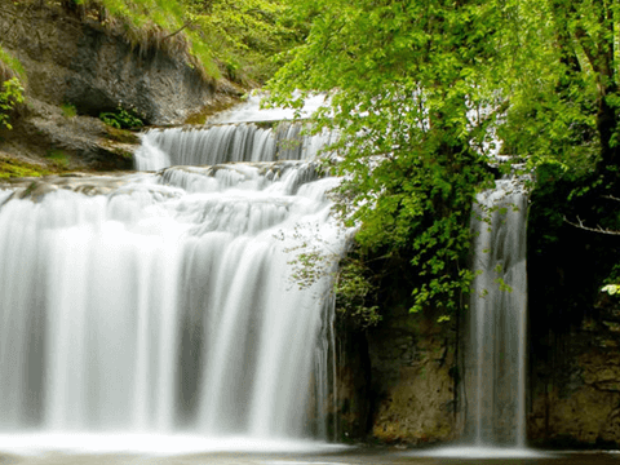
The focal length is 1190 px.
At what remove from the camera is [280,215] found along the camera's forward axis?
15.1 m

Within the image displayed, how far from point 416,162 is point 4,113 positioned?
6.94m

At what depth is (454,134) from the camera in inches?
500

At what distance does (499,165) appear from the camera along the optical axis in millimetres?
13538

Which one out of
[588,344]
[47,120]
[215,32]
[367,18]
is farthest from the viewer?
[215,32]

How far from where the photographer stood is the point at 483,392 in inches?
570

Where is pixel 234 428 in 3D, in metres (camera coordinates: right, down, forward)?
(-0.98, 2.46, 14.91)

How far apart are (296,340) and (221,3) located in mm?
9914

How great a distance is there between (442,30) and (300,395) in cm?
494

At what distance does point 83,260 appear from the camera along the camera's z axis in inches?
596

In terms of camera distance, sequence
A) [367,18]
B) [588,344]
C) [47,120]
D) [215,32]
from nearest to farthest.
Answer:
[367,18] < [588,344] < [47,120] < [215,32]

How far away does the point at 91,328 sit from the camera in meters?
15.5

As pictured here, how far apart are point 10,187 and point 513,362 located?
267 inches

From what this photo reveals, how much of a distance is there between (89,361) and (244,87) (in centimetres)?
930

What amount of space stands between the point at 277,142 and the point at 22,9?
429 centimetres

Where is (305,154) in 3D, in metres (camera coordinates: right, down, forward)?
(-0.12, -1.15, 17.75)

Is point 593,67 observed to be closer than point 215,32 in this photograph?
Yes

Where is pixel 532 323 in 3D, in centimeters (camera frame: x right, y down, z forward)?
(259, 109, 1454)

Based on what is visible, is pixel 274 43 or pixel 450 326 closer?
pixel 450 326

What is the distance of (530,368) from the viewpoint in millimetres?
14504

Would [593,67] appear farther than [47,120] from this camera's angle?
No

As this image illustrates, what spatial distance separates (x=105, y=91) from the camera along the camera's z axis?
18673mm

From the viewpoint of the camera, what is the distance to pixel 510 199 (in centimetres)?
1449
